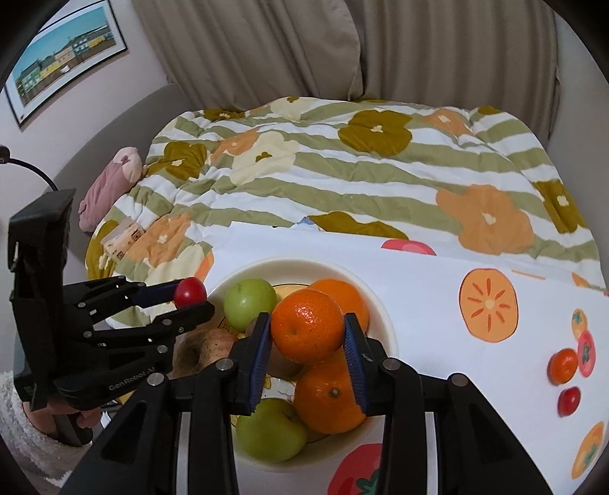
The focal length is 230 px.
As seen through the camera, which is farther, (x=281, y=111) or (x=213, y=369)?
(x=281, y=111)

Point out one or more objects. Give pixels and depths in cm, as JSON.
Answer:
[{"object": "flowered quilt", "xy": [343, 182], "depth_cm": 61.2}, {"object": "white fruit-print cloth", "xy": [419, 289], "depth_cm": 21.5}]

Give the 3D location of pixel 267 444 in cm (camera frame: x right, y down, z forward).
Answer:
(-2.6, 12.9, 12.4)

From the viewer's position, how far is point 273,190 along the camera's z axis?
645mm

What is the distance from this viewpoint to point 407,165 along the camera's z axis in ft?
1.907

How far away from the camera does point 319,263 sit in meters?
0.219

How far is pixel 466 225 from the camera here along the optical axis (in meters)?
0.431

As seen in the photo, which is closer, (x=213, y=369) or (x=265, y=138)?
(x=213, y=369)

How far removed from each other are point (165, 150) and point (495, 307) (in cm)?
119.2

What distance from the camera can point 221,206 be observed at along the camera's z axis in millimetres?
680

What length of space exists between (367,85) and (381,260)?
97.3cm

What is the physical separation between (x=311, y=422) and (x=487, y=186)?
668mm

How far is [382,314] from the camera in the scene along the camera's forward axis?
179mm

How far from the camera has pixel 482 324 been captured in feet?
0.574

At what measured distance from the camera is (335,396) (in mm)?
135

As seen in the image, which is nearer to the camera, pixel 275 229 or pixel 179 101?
pixel 275 229

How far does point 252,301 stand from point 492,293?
24.5 centimetres

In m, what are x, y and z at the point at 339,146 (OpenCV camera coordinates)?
(0.112, -0.368, 0.690)
